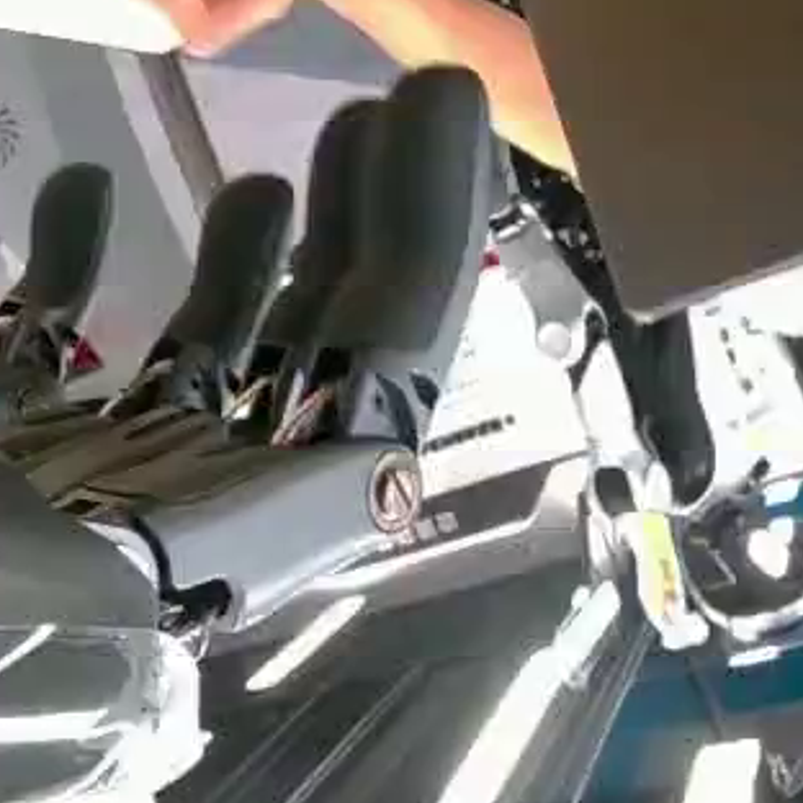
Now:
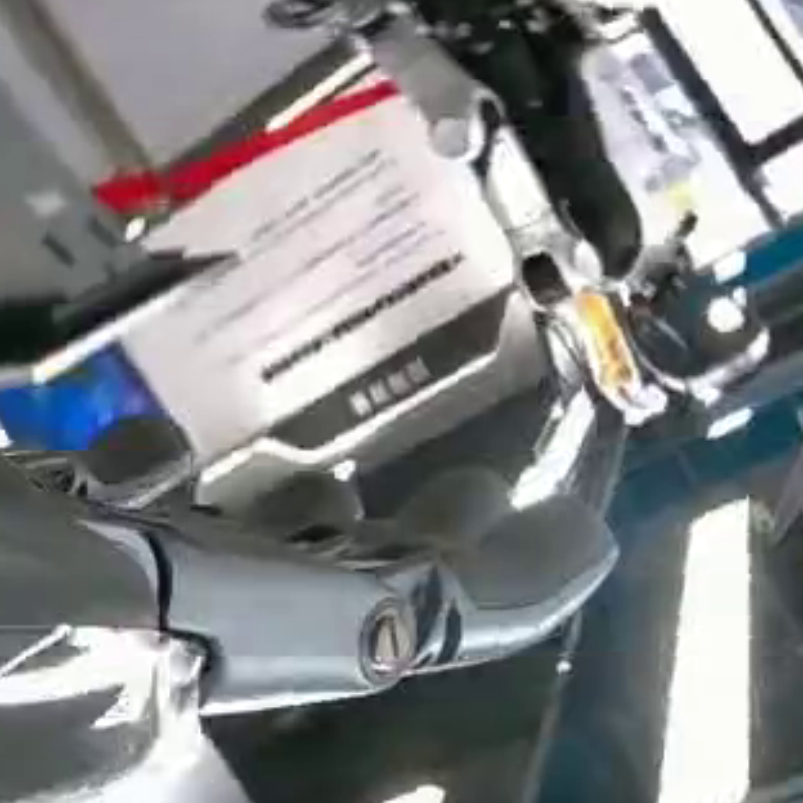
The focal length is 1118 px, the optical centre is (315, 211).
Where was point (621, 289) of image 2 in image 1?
[684, 515]
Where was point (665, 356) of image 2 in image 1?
[712, 588]
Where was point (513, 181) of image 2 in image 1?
[604, 393]
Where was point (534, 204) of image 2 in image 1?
[619, 419]
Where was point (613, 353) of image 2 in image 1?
[664, 574]
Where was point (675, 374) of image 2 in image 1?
[719, 608]
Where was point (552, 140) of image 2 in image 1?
[646, 359]
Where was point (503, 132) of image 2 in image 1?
[603, 345]
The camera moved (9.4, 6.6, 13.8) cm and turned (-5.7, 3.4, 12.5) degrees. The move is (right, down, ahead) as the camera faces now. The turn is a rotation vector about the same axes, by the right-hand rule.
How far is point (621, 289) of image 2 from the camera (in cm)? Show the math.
In image 1: (684, 515)
Lens distortion: small
With the camera's turn undone = (684, 515) rotated by (5.7, -3.4, -12.5) degrees = (649, 319)
Parallax in y = 319 − 289 = 30 px
Pixels from centre = 319 − 211 = 108 px
Depth = (focal length × move down − pixels from centre × move ahead) / parallax = (1118 × 6.6 − 108 × 13.8) / 30 = (7378.8 − 1490.4) / 30 = 5888.4 / 30 = 196.3 cm
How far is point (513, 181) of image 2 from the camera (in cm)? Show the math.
In image 1: (604, 393)
Lens distortion: small
With the camera's turn undone = (604, 393) rotated by (5.7, -3.4, -12.5) degrees = (552, 221)
Parallax in y = 221 − 181 = 40 px
Pixels from centre = 221 − 211 = 10 px
Depth = (focal length × move down − pixels from centre × move ahead) / parallax = (1118 × 6.6 − 10 × 13.8) / 40 = (7378.8 − 138) / 40 = 7240.8 / 40 = 181.0 cm
